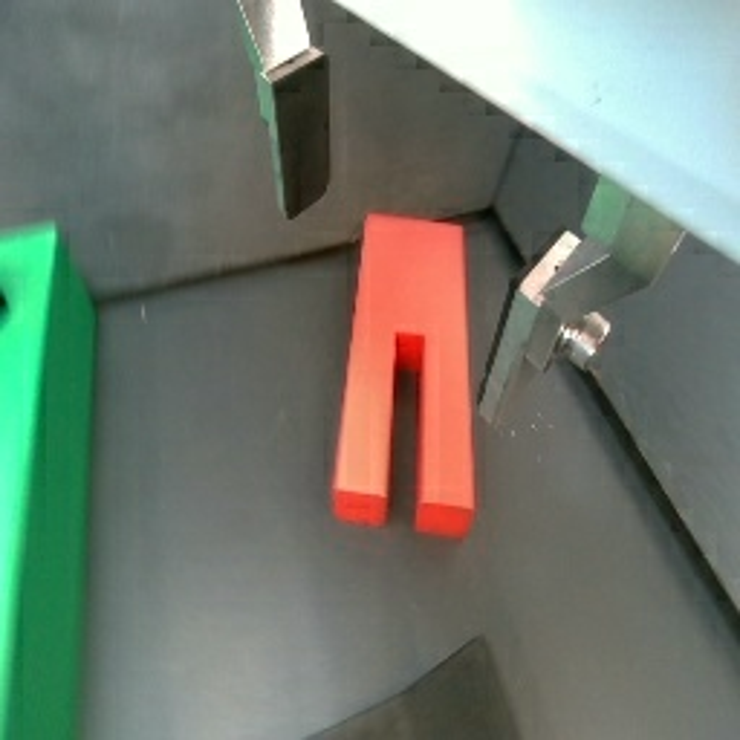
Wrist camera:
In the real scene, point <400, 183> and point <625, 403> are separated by 0.173 m, point to point.
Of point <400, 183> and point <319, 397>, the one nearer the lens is point <319, 397>.
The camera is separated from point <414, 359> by 0.258 m.
